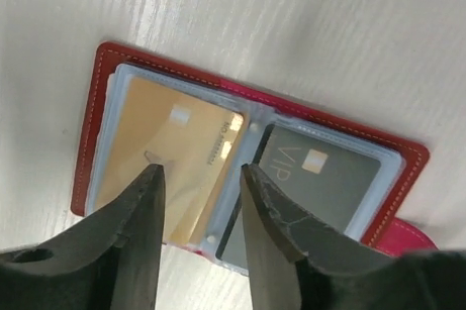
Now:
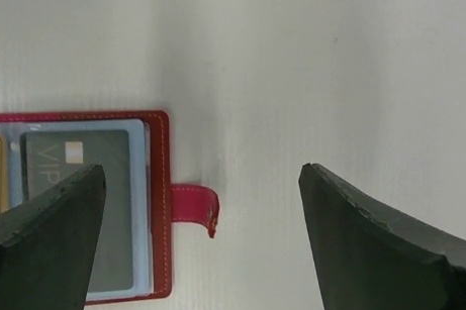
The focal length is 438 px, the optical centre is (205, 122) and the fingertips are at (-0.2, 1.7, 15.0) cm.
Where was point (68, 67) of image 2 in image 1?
[346, 63]
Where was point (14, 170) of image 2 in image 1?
[244, 149]
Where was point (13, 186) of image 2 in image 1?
[238, 163]
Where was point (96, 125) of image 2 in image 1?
[350, 142]
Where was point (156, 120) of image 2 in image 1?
[414, 157]
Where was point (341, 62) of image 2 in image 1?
out of view
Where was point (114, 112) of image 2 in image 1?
[372, 130]
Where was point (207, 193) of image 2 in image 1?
[421, 239]
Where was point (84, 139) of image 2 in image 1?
[331, 154]
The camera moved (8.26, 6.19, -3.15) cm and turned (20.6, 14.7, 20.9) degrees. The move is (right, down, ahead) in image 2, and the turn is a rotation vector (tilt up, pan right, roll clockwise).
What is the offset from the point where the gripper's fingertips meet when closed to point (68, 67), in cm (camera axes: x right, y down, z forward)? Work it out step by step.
Match in image 1: (346, 63)
Lens distortion: small
Without the rotation = (346, 63) rotated by (-20.6, -14.7, -20.9) degrees = (230, 194)
Disparity in x = 230 - 68 = 162 px
Pixels from centre = 230 - 205 = 25 px
Depth = (focal length × move right - pixels from centre × move ahead) / disparity = (438 × 8.26 - 25 × (-3.15)) / 162 = (3617.88 - (-78.75)) / 162 = 3696.63 / 162 = 22.8 cm
Right of the camera = (x - centre x) × depth / focal length = (68 - 205) × 22.8 / 438 = -7.1 cm
Down from the camera = (y - centre y) × depth / focal length = (67 - 122) × 22.8 / 438 = -2.9 cm
From the fingertips = (right, down, depth) - fingertips = (-7.1, -2.9, 22.8) - (-0.2, 1.7, 15.0) = (-6.9, -4.6, 7.8) cm
If I closed now, would that point be between the fingertips? no
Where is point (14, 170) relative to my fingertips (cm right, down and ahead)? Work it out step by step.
Match in image 1: (244, 149)
Lens distortion: small
Without the rotation = (244, 149) rotated by (-20.6, -14.7, -20.9) degrees = (169, 320)
Disparity in x = 169 - 14 = 155 px
Pixels from centre = 169 - 205 = -36 px
Depth = (focal length × move right - pixels from centre × move ahead) / disparity = (438 × 8.26 - (-36) × (-3.15)) / 155 = (3617.88 - 113.4) / 155 = 3504.48 / 155 = 22.6 cm
Right of the camera = (x - centre x) × depth / focal length = (14 - 205) × 22.6 / 438 = -9.9 cm
Down from the camera = (y - centre y) × depth / focal length = (170 - 122) × 22.6 / 438 = 2.5 cm
From the fingertips = (right, down, depth) - fingertips = (-9.9, 2.5, 22.6) - (-0.2, 1.7, 15.0) = (-9.7, 0.8, 7.6) cm
If I closed now, would that point be between the fingertips? no
